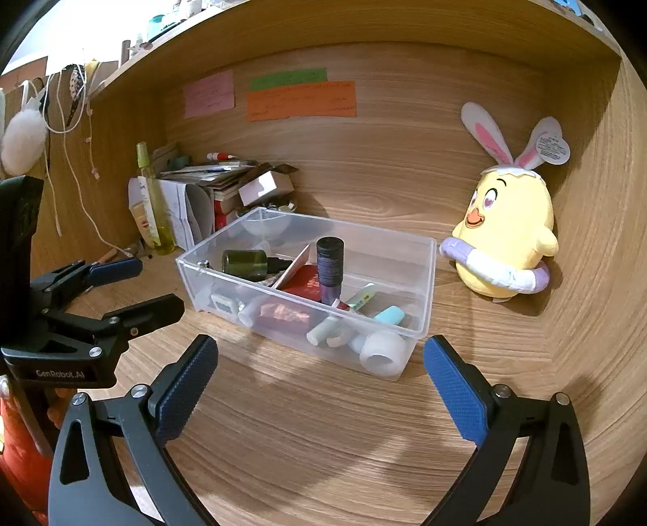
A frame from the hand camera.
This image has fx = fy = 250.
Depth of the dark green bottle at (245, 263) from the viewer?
About 0.296 meters.
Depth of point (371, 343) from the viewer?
About 0.188 meters.
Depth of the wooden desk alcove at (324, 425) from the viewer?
About 0.174 meters.
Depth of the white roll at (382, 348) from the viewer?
About 0.186 meters.
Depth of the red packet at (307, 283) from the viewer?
About 0.315 meters.
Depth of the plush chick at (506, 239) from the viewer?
About 0.221 meters.
